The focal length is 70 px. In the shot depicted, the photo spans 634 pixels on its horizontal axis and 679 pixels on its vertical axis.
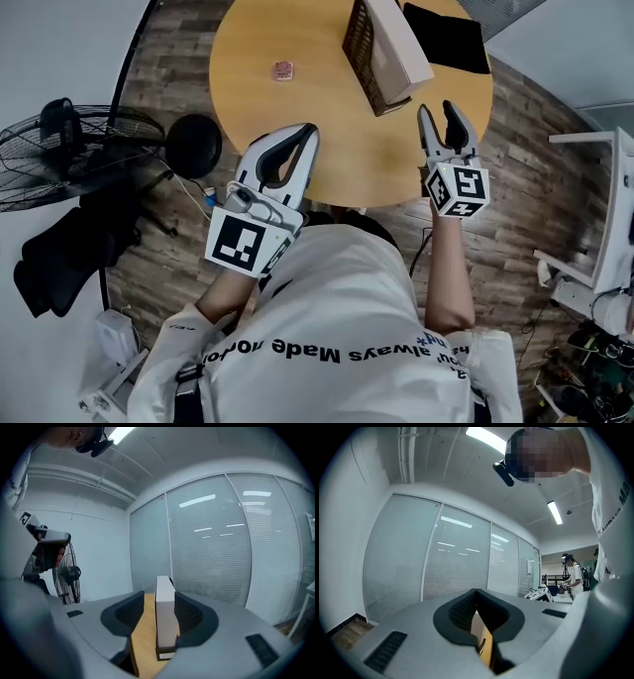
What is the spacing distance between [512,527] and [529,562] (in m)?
1.44

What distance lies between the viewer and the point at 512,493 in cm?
191.6

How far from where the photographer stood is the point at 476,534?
143.2 cm

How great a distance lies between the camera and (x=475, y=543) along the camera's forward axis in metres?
1.38

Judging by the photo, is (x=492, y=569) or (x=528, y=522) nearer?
(x=492, y=569)

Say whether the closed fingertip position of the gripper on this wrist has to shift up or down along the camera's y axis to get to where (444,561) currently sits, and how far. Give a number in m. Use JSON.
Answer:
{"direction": "down", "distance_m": 0.084}

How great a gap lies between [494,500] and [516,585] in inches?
101.33

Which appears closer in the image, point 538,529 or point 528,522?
point 528,522

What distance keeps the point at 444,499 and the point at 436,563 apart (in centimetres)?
124.0

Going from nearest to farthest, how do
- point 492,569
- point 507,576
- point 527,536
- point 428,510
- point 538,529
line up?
point 428,510
point 492,569
point 507,576
point 527,536
point 538,529

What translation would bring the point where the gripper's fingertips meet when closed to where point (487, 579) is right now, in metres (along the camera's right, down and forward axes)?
(0.206, 0.469, 1.281)

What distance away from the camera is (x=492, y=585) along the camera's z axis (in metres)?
1.42

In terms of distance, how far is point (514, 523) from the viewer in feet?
7.37

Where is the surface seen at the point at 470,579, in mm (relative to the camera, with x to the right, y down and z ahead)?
(-107, 459, 1225)

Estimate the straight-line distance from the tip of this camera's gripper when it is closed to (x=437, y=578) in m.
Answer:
1.10

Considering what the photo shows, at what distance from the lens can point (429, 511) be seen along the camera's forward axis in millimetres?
1061

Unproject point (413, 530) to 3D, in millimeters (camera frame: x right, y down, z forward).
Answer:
(-969, -337, 910)

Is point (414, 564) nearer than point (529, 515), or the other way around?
point (414, 564)

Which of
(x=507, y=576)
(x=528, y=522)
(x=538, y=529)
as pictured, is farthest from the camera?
(x=538, y=529)

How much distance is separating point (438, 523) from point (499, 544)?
1.34m

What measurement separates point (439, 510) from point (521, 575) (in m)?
2.64

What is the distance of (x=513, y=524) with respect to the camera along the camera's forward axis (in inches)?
85.68

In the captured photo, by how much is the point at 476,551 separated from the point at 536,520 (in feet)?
8.89

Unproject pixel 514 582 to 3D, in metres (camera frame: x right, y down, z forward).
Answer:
(1.029, 0.819, 1.801)

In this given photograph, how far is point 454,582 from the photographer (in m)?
1.09

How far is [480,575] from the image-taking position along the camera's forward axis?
1.33m

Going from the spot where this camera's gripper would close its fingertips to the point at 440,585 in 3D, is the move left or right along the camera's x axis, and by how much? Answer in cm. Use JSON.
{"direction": "left", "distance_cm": 53.8}
